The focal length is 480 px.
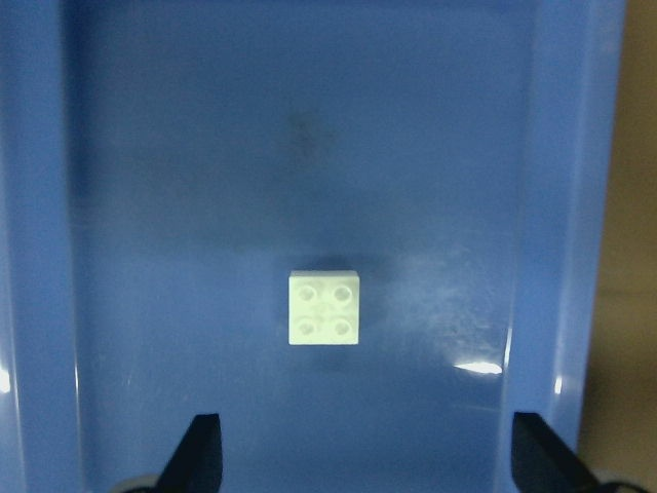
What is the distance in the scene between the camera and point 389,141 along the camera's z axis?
0.793 ft

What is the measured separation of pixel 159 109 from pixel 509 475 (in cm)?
26.4

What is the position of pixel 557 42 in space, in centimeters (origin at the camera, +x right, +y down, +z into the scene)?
(10.3, -9.4, 21.6)

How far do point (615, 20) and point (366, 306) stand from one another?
18.5 cm

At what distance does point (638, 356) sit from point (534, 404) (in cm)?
7.5

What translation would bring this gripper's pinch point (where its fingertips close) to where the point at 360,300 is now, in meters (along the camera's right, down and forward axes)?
(0.003, -0.030, 0.093)

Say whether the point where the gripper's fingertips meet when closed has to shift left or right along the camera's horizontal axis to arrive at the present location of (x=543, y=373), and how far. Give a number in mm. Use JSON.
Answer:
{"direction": "right", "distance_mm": 90}

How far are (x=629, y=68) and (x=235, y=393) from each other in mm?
266

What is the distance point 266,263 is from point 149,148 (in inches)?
3.25

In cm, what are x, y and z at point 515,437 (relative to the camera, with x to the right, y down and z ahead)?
(5.4, 5.5, 13.9)

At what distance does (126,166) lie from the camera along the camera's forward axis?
24.1 cm

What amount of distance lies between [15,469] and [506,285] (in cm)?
26.1

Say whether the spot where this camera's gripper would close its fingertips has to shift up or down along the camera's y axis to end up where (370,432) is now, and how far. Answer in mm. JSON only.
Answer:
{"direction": "down", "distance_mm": 45}

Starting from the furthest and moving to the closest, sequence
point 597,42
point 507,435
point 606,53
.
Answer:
point 507,435, point 606,53, point 597,42

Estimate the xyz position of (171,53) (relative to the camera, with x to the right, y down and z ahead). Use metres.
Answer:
(-0.078, -0.096, 0.234)

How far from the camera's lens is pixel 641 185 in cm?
24.9

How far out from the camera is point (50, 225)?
0.225m

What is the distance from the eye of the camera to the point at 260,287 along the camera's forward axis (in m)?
0.251

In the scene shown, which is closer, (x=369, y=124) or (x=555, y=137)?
(x=555, y=137)

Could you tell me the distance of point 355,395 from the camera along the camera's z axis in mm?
261

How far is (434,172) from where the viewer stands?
24.4 centimetres

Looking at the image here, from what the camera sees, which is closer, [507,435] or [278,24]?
[278,24]

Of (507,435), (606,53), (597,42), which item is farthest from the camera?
(507,435)

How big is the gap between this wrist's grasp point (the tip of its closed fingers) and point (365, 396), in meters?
0.104

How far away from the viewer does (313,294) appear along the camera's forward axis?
0.232 metres

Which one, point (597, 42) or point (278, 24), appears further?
point (278, 24)

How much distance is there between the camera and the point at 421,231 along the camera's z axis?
24.9 centimetres
